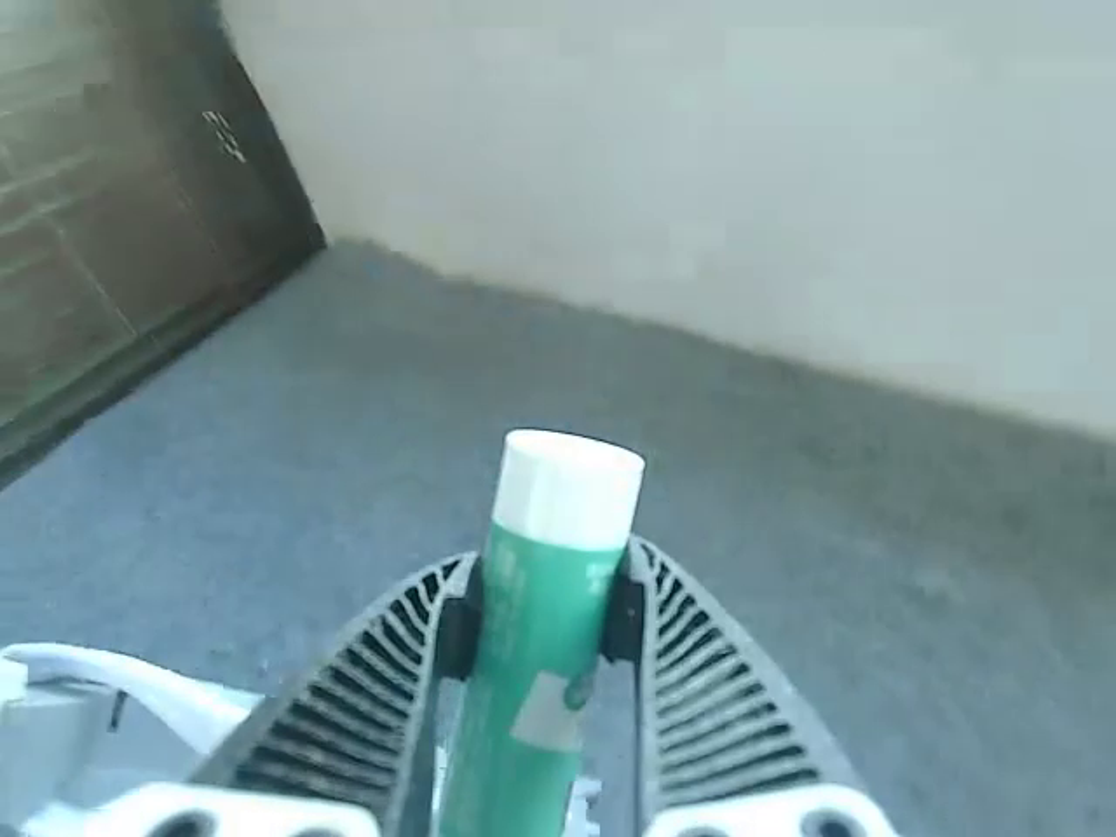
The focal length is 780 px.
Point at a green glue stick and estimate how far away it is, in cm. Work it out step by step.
Position in the image: (550, 595)
Endpoints: (481, 630), (597, 653)
Size in pixels = √((597 − 481)² + (653 − 630)²) = 118 px
True size ≈ 1.8 cm
Depth = focal length × true size ÷ size in pixels = 780 × 1.8 ÷ 118 = 11.9 cm
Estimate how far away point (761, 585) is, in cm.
39.2
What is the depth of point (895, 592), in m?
0.38
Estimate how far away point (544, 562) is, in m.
0.12
